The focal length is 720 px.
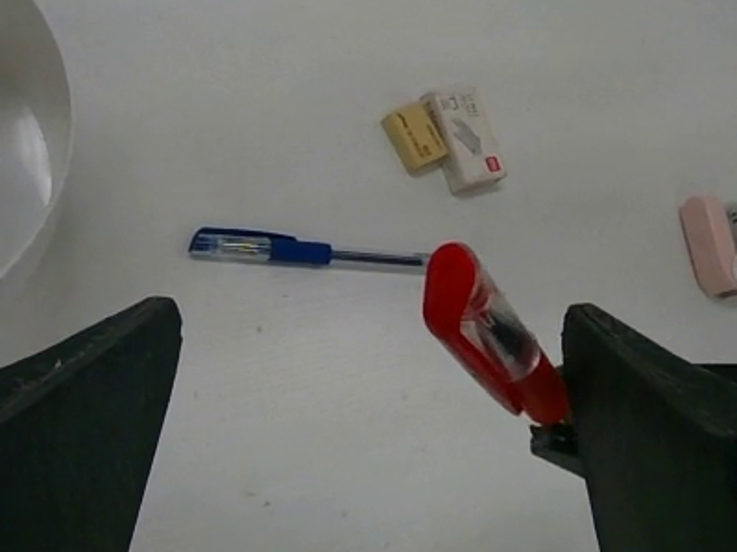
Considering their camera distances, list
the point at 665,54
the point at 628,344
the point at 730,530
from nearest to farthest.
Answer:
the point at 730,530, the point at 628,344, the point at 665,54

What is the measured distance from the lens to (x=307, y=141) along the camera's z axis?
355mm

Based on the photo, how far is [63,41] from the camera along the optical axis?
314mm

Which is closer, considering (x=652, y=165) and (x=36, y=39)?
(x=36, y=39)

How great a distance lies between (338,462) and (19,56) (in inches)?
8.07

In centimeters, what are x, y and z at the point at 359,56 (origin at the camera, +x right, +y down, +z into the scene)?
(-0.5, -11.8, 38.1)

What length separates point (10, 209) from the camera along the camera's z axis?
28.4 cm

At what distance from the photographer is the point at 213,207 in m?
0.326

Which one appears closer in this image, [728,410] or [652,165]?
[728,410]

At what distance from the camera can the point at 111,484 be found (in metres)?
0.118

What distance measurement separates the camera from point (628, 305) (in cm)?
42.1

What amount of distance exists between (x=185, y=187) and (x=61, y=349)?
0.712 ft

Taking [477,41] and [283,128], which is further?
[477,41]

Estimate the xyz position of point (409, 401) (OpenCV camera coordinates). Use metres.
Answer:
(0.019, 0.059, 0.346)

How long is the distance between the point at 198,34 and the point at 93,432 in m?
0.274

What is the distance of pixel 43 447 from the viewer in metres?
0.095

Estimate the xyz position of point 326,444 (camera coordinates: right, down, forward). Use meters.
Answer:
(-0.018, 0.074, 0.324)

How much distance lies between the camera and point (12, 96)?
25.5cm

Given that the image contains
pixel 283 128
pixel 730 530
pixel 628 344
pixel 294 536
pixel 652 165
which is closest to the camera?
pixel 730 530

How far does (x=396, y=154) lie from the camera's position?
37.6cm

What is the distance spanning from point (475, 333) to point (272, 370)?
0.708 ft

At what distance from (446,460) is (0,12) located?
0.259 meters

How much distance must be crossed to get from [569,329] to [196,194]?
0.223 meters
